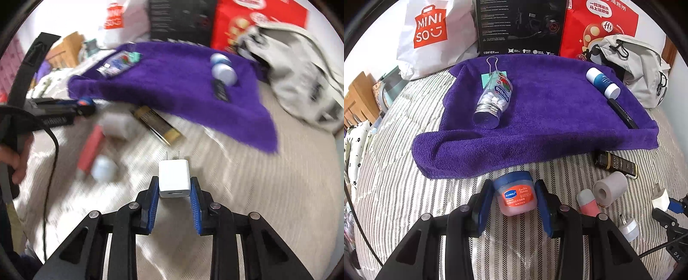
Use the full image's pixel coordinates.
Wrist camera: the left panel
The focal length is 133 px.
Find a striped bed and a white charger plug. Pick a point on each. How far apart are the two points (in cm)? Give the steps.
Striped bed: at (269, 194), depth ≈ 11.9 cm
White charger plug: at (174, 180), depth ≈ 10.7 cm
Gap across the image ≈ 11.5 cm
Depth gap = 11.9 - 10.7 = 1.2 cm
Distance = √(gap across the image² + depth gap²) = √(11.5² + 1.2²) = 11.6 cm
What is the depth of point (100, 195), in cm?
12.0
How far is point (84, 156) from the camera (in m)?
0.13
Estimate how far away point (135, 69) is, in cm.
24.1
